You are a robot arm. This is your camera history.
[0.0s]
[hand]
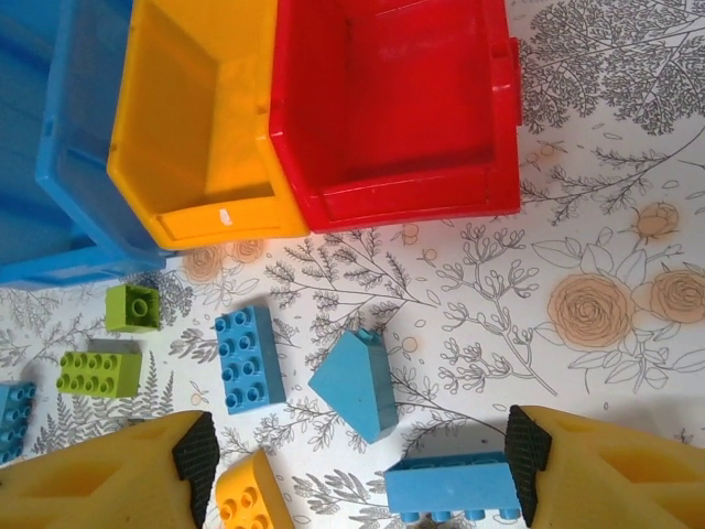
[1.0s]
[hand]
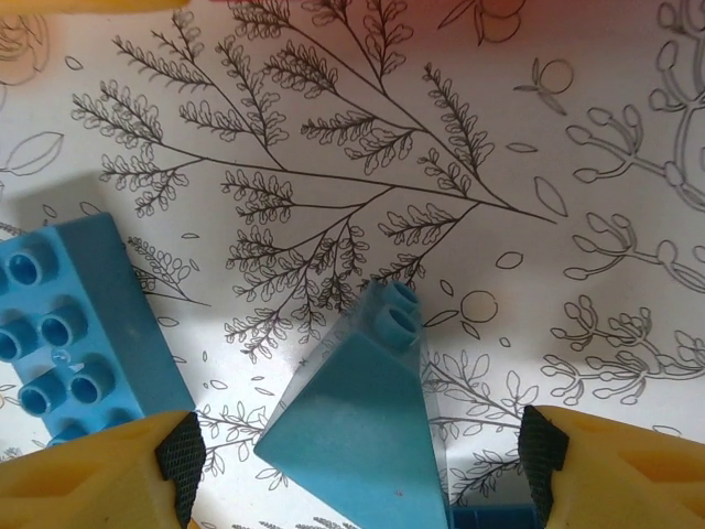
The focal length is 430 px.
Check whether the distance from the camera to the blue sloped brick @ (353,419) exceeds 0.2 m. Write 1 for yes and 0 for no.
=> 0
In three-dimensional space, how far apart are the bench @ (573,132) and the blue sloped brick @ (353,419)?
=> 0.078 m.
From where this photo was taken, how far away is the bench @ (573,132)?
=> 0.094 m.
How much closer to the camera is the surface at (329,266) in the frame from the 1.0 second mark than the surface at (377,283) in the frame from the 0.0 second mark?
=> 0.157 m.
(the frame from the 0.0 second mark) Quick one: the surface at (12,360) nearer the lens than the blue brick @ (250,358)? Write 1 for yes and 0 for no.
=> 0
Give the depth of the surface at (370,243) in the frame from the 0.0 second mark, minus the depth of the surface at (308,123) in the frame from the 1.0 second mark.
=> 0.174 m.
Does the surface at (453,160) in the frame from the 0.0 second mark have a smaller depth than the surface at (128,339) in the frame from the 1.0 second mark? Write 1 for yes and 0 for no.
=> 0
